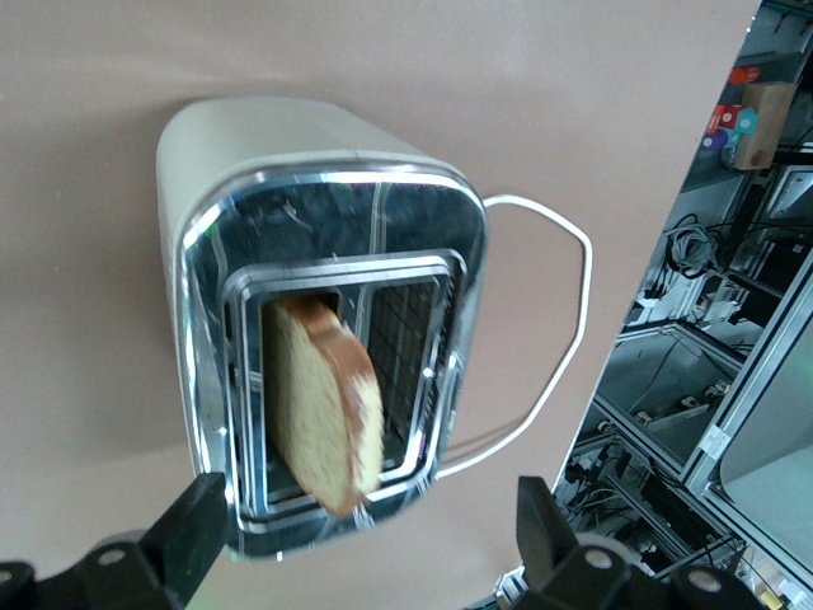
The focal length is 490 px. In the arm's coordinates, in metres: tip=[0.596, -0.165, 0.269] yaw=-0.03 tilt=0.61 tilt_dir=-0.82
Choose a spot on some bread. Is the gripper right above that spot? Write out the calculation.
Bread: at (318, 407)
Going straight down, the gripper lands at: (313, 370)
Offset right in the image ≈ 0.000 m
Offset up in the image ≈ -0.022 m
Image right, in the arm's axes = (cos(yaw), sin(yaw)) = (cos(-0.03), sin(-0.03)) = (1.000, -0.030)
Image up, in the arm's axes = (-sin(yaw), cos(yaw)) = (0.030, 1.000)
Move = offset right × image right + offset up × image up = 0.000 × (1.000, -0.030) + (-0.022) × (0.030, 1.000) = (-0.001, -0.022) m
Target = tip + move = (0.596, -0.165) + (-0.001, -0.022) = (0.595, -0.187) m
Length of the move = √((-0.001)² + (-0.022)²) = 0.022 m
Lined up (within 0.02 m)? 0.022 ≥ 0.02, so no
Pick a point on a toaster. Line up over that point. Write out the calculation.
Toaster: at (254, 141)
Going straight down, the gripper lands at: (313, 370)
Offset right in the image ≈ 0.000 m
Offset up in the image ≈ 0.088 m
Image right, in the arm's axes = (cos(yaw), sin(yaw)) = (cos(-0.03), sin(-0.03)) = (1.000, -0.030)
Image up, in the arm's axes = (-sin(yaw), cos(yaw)) = (0.030, 1.000)
Move = offset right × image right + offset up × image up = 0.000 × (1.000, -0.030) + 0.088 × (0.030, 1.000) = (0.003, 0.088) m
Target = tip + move = (0.596, -0.165) + (0.003, 0.088) = (0.599, -0.077) m
Length of the move = √(0.003² + 0.088²) = 0.088 m
Lined up before the move (within 0.02 m)? 0.088 ≥ 0.02, so no
